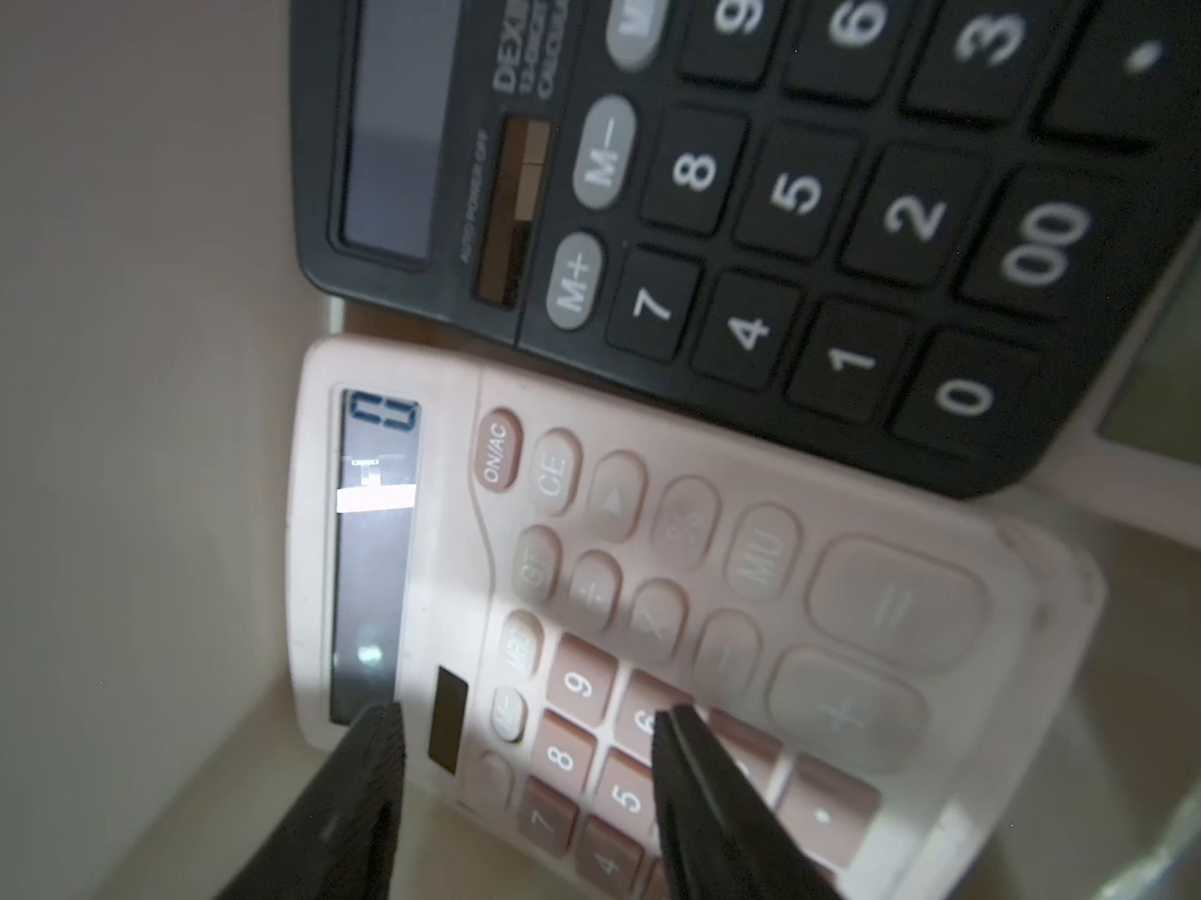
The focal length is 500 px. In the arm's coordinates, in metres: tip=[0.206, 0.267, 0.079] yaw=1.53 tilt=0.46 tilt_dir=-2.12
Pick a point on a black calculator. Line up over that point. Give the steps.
Black calculator: at (840, 220)
Where the gripper would land: (574, 676)
Offset right in the picture ≈ 0.040 m
Offset up in the picture ≈ 0.086 m
Picture right, in the arm's axes = (cos(yaw), sin(yaw)) = (cos(1.53), sin(1.53)) = (0.041, 0.999)
Picture up, in the arm's axes = (-sin(yaw), cos(yaw)) = (-0.999, 0.041)
Move = offset right * picture right + offset up * picture up = 0.040 * (0.041, 0.999) + 0.086 * (-0.999, 0.041) = (-0.084, 0.043) m
Goal = tip + move = (0.206, 0.267) + (-0.084, 0.043) = (0.122, 0.310) m
Distance to move = sqrt((-0.084)^2 + 0.043^2) = 0.094 m
Lined up before moving (within 0.02 m)? 0.094 >= 0.02, so no
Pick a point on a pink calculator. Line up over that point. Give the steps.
Pink calculator: at (564, 560)
Where the gripper would land: (574, 676)
Offset right in the picture ≈ -0.003 m
Offset up in the picture ≈ 0.025 m
Picture right, in the arm's axes = (cos(yaw), sin(yaw)) = (cos(1.53), sin(1.53)) = (0.041, 0.999)
Picture up, in the arm's axes = (-sin(yaw), cos(yaw)) = (-0.999, 0.041)
Move = offset right * picture right + offset up * picture up = -0.003 * (0.041, 0.999) + 0.025 * (-0.999, 0.041) = (-0.025, -0.002) m
Goal = tip + move = (0.206, 0.267) + (-0.025, -0.002) = (0.181, 0.265) m
Distance to move = sqrt((-0.025)^2 + (-0.002)^2) = 0.025 m
Lined up before moving (within 0.02 m)? 0.025 >= 0.02, so no
